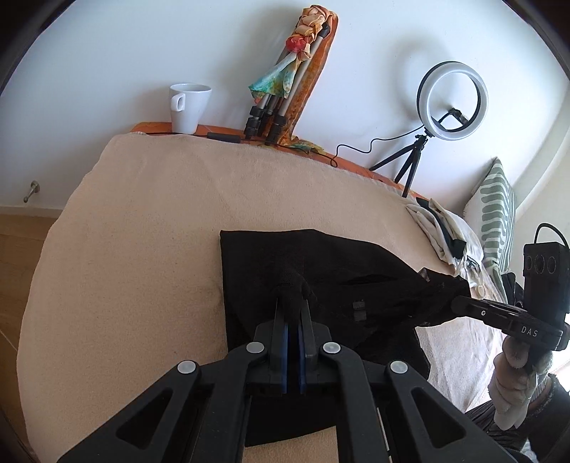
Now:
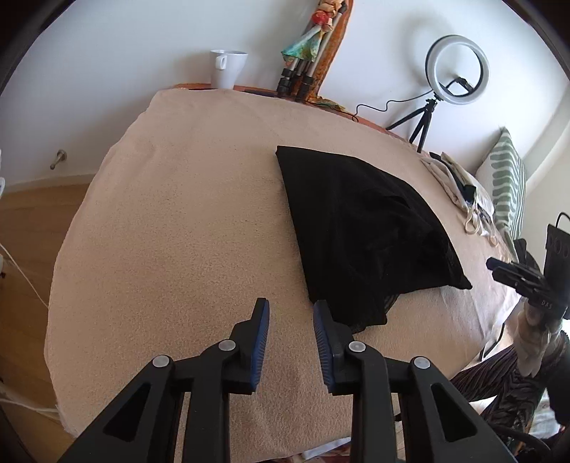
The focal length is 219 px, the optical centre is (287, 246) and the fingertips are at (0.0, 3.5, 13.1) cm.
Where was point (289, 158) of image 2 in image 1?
[232, 249]
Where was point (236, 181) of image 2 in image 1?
[166, 292]
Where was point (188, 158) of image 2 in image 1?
[119, 254]
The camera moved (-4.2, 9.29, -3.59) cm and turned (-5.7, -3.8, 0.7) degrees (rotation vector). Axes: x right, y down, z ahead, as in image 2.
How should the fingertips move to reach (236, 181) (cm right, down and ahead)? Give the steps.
Match in image 1: (166, 292)
Lens distortion: too large to triangulate
Estimated depth: about 21.8 cm
Right of the camera: about -5.3 cm
Down from the camera: about -6.8 cm
From the fingertips = (right, down, depth) - fingertips = (-5.3, -6.8, 21.8) - (0.0, 3.5, 13.1) = (-5.3, -10.3, 8.7) cm
If I closed now, would that point be between the fingertips? no
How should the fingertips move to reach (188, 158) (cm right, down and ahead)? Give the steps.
Match in image 1: (119, 254)
Lens distortion: too large to triangulate
Estimated depth: about 21.7 cm
Right of the camera: about -11.3 cm
Down from the camera: about -10.0 cm
From the fingertips = (right, down, depth) - fingertips = (-11.3, -10.0, 21.7) - (0.0, 3.5, 13.1) = (-11.3, -13.5, 8.6) cm
If I closed now, would that point be between the fingertips? no
